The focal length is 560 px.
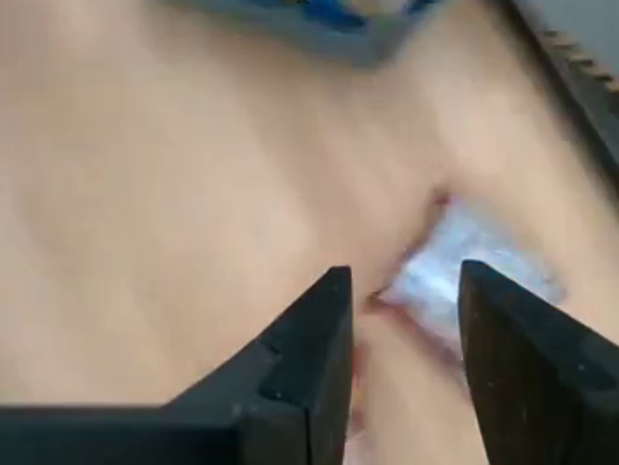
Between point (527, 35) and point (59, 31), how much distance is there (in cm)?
39.7

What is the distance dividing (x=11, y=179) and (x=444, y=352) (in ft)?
1.161

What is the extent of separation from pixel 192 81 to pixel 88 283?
0.177m

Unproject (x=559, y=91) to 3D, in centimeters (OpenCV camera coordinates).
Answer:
(22.0, -12.3, 46.7)

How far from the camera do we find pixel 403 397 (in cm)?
42.5

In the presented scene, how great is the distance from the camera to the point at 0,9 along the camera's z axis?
1.499ft

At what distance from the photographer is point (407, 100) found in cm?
46.0

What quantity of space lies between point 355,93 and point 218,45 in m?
0.121

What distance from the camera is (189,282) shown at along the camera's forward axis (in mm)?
431

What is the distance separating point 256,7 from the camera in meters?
0.442

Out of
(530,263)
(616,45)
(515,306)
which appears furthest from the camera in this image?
(616,45)

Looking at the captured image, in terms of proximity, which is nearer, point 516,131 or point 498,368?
point 498,368

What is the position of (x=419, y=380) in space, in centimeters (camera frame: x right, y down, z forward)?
(8.5, 11.3, 42.7)

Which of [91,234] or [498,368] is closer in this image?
[498,368]

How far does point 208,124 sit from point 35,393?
0.766ft

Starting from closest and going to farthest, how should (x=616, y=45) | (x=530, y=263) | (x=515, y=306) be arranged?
(x=515, y=306) < (x=530, y=263) < (x=616, y=45)

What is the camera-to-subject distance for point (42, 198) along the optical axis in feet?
1.431

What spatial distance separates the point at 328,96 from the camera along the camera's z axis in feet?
1.501

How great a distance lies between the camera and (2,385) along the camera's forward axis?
414 mm

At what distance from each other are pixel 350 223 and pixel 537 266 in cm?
14.8

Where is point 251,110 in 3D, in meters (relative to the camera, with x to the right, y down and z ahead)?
(-0.047, -0.099, 0.453)

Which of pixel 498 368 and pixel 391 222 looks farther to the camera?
pixel 391 222

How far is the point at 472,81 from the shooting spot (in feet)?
1.526
